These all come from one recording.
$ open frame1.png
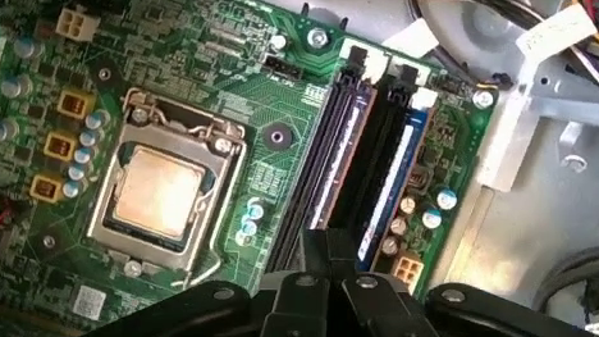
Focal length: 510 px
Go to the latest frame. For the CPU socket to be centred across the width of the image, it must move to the right.
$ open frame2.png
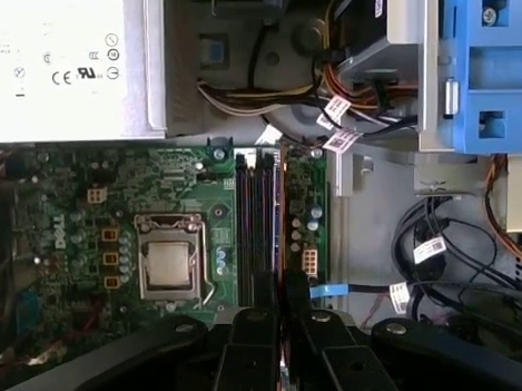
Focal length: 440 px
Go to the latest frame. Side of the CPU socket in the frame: left.
